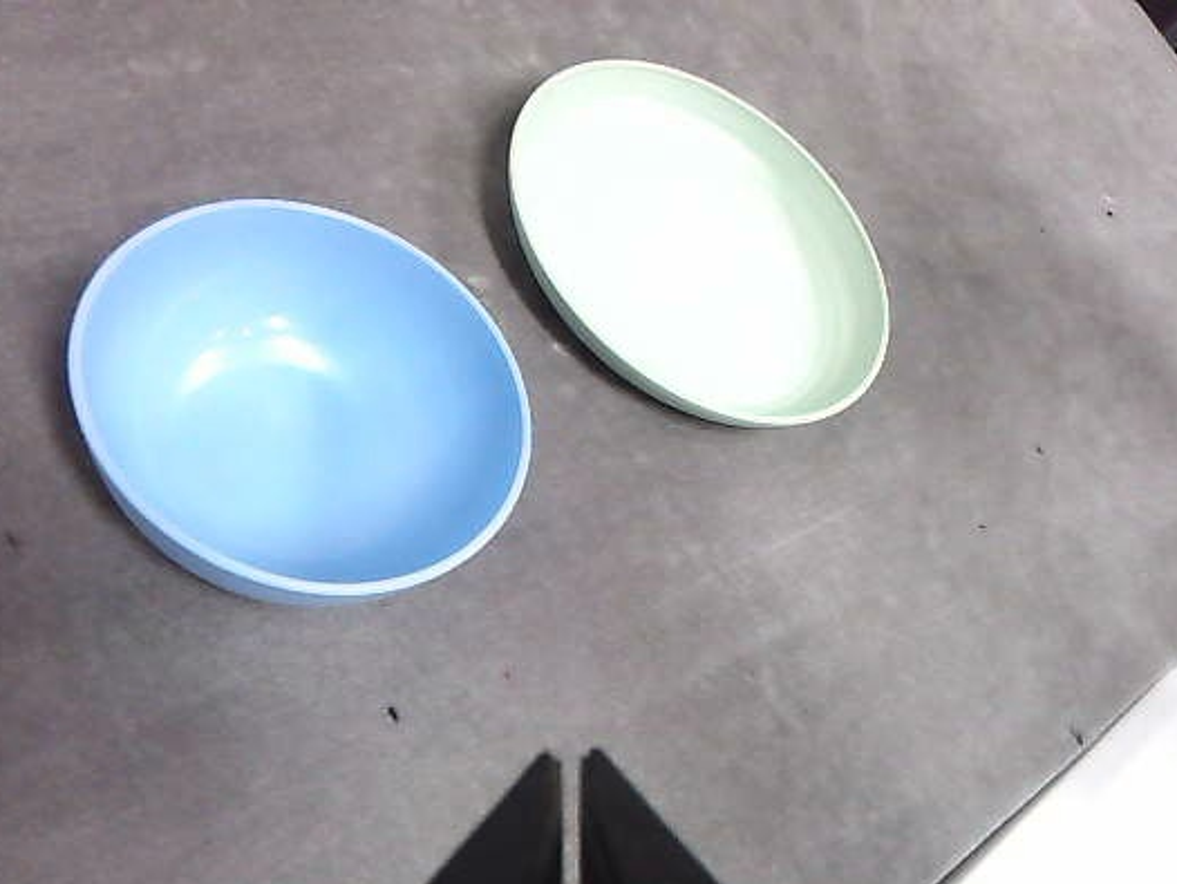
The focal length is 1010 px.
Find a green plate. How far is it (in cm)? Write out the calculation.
Location: (697, 238)
Edge pixels: (535, 88), (852, 404)
Apparent size = √((852 − 535)² + (404 − 88)²) = 448 px
Physical size ≈ 20.0 cm
Depth = focal length × physical size ÷ apparent size = 1010 × 20.0 ÷ 448 = 45.1 cm
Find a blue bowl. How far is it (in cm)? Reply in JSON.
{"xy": [300, 401], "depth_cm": 35.0}
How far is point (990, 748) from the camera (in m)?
0.444
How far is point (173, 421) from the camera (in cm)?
32.3
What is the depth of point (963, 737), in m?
0.439
